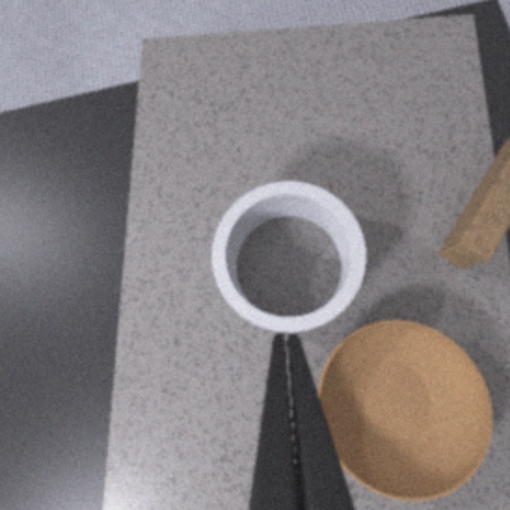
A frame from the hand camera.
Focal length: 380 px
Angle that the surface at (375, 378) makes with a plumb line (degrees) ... 90 degrees
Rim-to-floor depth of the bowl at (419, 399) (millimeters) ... 25 mm
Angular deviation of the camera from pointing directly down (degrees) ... 12 degrees
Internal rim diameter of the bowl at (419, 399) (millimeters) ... 95 mm
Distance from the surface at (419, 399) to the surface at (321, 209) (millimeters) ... 137 mm
